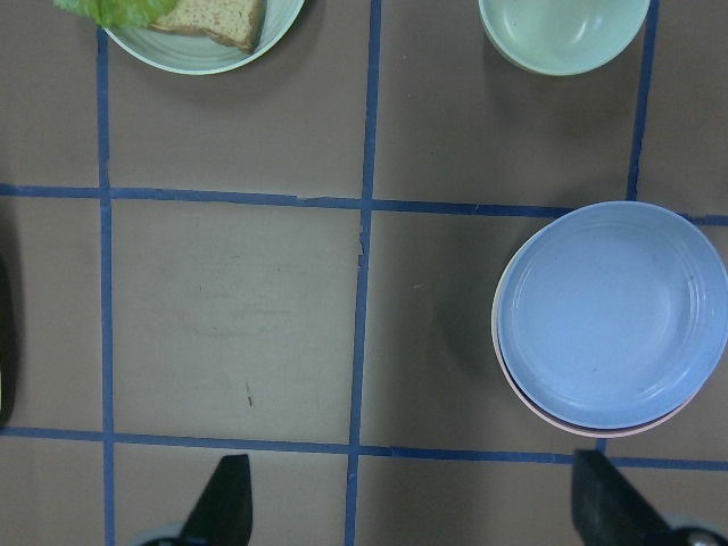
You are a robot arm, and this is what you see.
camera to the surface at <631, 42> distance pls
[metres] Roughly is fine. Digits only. 0.47
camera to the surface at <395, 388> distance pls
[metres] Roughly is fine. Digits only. 0.51
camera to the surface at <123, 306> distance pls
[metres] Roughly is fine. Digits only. 0.50
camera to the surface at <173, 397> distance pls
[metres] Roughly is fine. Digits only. 0.52
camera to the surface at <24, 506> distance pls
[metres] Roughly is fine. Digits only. 0.53
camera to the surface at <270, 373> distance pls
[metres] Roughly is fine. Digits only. 0.51
